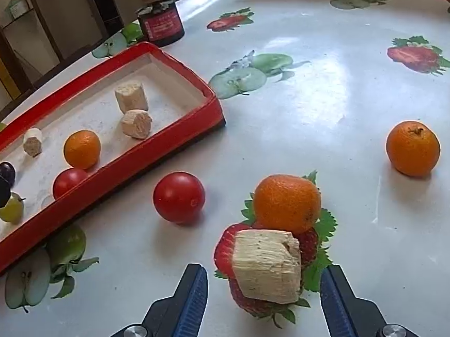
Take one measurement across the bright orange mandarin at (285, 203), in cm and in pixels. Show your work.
Physical size: about 3.6 cm
Edge pixels: (252, 197), (320, 211)
Size in pixels = sqrt((320 - 252)^2 + (211 - 197)^2) = 69 px
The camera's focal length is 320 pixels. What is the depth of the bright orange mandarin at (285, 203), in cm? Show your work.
Distance = focal length * physical size / size in pixels = 320 * 3.6 / 69 = 16.7 cm
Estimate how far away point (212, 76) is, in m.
0.31
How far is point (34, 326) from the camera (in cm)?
16.2
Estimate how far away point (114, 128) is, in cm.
28.1
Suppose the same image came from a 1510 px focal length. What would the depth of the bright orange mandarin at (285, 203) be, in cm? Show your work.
Distance = focal length * physical size / size in pixels = 1510 * 3.6 / 69 = 78.8 cm
